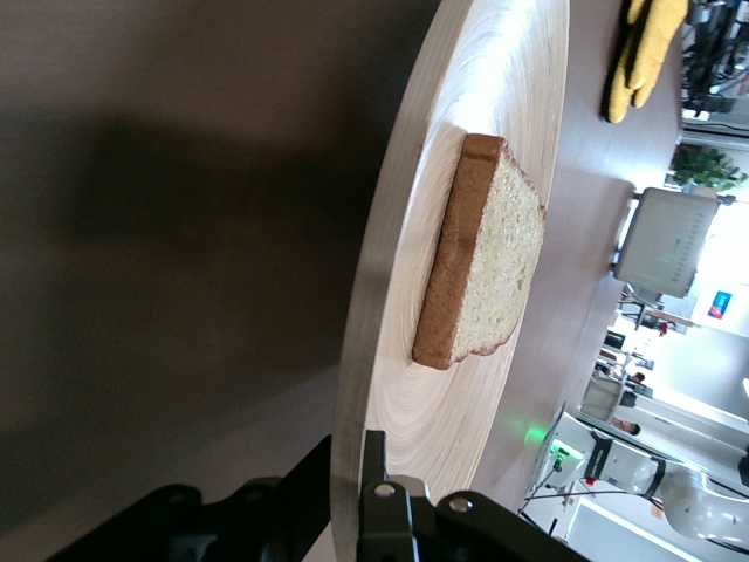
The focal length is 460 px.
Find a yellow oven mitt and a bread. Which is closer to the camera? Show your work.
Yellow oven mitt: at (653, 20), depth ≈ 47.9 cm
Bread: at (489, 242), depth ≈ 20.4 cm
Compare the depths: 20.4 < 47.9
Closer to the camera: bread
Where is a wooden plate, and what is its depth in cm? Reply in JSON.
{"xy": [489, 69], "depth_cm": 19.4}
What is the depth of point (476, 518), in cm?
10.4
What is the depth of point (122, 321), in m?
0.129
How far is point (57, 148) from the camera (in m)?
0.103
